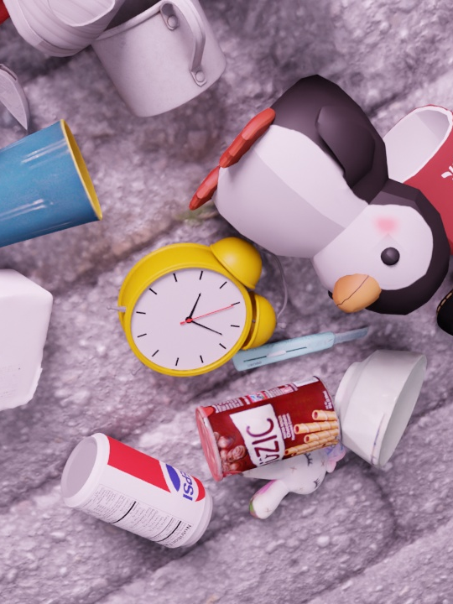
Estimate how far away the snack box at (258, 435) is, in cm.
72.4
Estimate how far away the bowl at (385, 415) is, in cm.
73.5
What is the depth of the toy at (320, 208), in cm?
58.4
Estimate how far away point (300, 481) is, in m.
0.758
